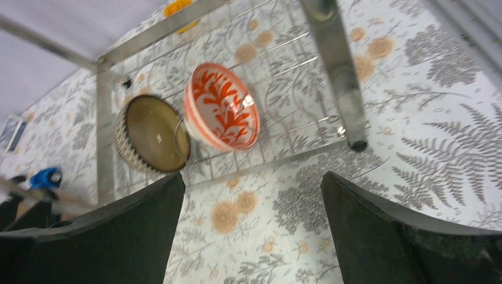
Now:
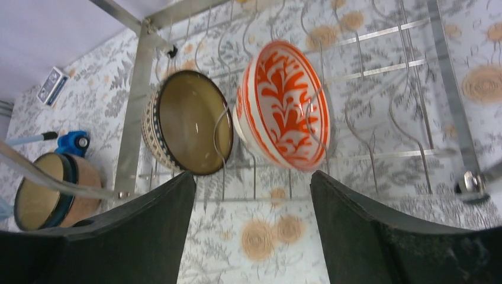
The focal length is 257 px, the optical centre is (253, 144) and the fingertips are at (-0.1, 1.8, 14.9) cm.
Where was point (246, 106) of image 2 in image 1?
[190, 111]
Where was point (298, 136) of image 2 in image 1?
[237, 129]
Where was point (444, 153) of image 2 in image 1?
[338, 121]
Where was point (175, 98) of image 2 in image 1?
[137, 118]
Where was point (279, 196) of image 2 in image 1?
[235, 180]
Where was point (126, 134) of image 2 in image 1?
[100, 157]
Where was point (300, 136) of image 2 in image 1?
[239, 129]
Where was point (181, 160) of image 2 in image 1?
[154, 164]
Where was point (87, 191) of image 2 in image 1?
[75, 207]
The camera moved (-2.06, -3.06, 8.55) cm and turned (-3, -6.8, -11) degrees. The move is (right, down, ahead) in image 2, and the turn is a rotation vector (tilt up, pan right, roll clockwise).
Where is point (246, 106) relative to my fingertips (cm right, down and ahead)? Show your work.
Match in image 1: (190, 111)
Lens distortion: small, but there's too little parallax to triangulate reliably
Estimated depth ≈ 19.1 cm
Right of the camera = (x − centre x) × depth / focal length = (246 − 253) × 19.1 / 257 = -0.5 cm
Down from the camera = (y − centre y) × depth / focal length = (106 − 144) × 19.1 / 257 = -2.8 cm
Offset = (right, down, depth) − fingertips = (-0.5, -2.8, 19.1) − (-0.1, 1.8, 14.9) = (-0.4, -4.6, 4.2) cm
Between the fingers? no
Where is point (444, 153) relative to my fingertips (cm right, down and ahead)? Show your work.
Match in image 1: (338, 121)
Lens distortion: small
Without the rotation = (338, 121) rotated by (3, 6.8, 11) degrees = (378, 127)
Disparity in x = 378 − 444 = -66 px
Pixels from centre = 378 − 253 = 125 px
Depth = (focal length × move right − pixels from centre × move ahead) / disparity = (257 × (-2.06) − 125 × 8.55) / (-66) = (-529.42 − 1068.75) / (-66) = -1598.17 / (-66) = 24.2 cm
Right of the camera ≈ 18.2 cm
Down from the camera ≈ 0.8 cm
Offset = (right, down, depth) − fingertips = (18.2, 0.8, 24.2) − (-0.1, 1.8, 14.9) = (18.3, -1.0, 9.3) cm
Between the fingers? no
